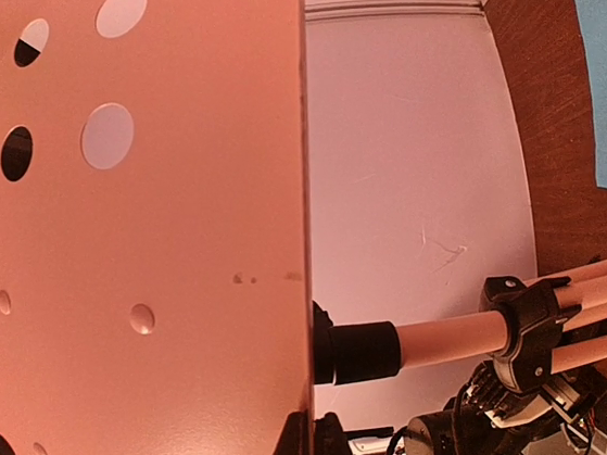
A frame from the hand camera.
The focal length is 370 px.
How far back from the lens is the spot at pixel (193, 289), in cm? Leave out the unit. 9.7
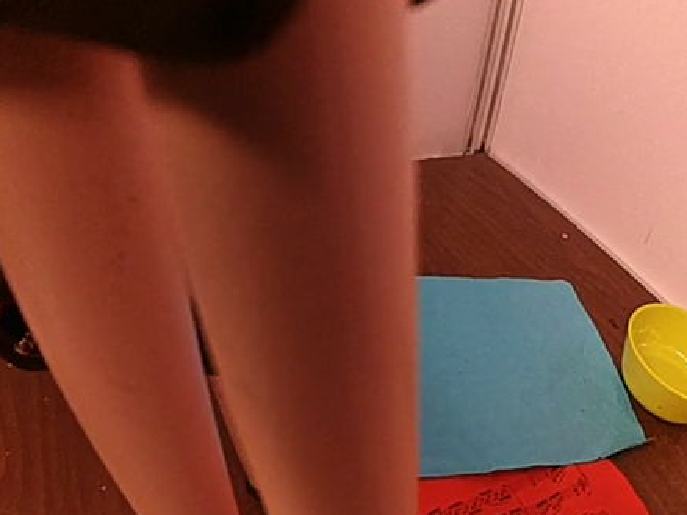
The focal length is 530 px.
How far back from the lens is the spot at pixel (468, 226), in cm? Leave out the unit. 56.5
